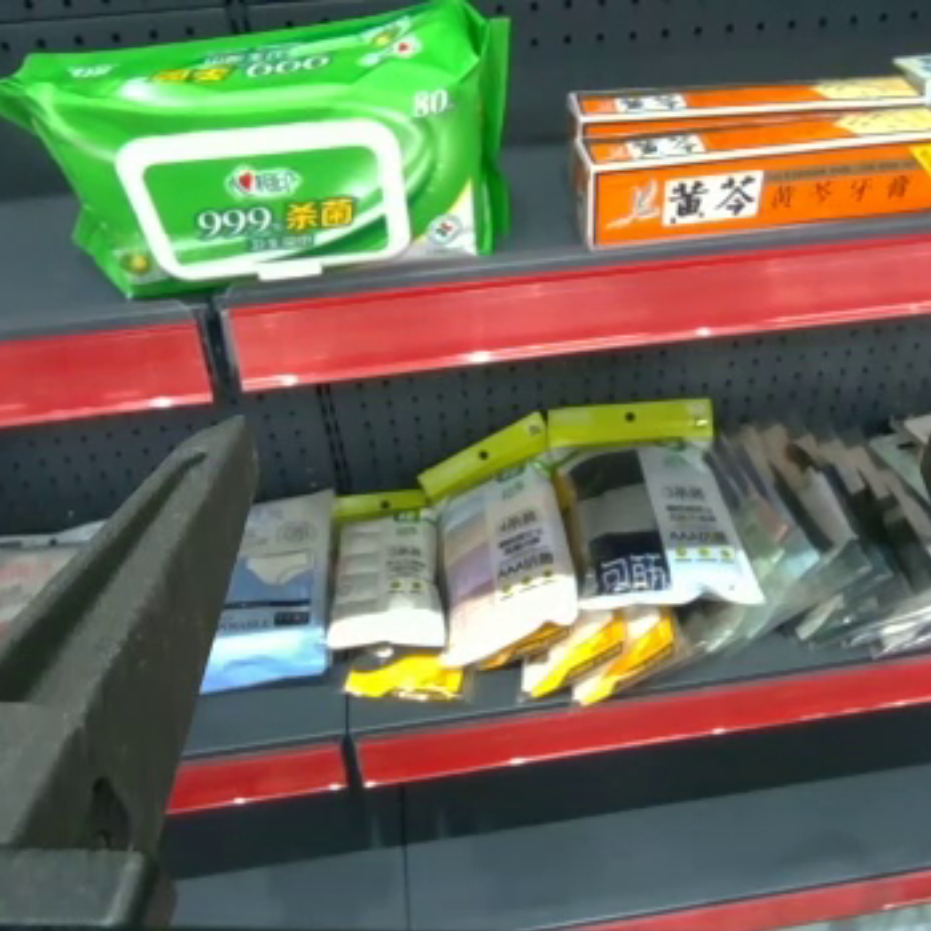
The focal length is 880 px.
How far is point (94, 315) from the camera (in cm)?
41.6
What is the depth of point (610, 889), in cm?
95.2
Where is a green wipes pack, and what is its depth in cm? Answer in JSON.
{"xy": [275, 155], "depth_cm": 36.4}
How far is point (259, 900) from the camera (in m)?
0.951
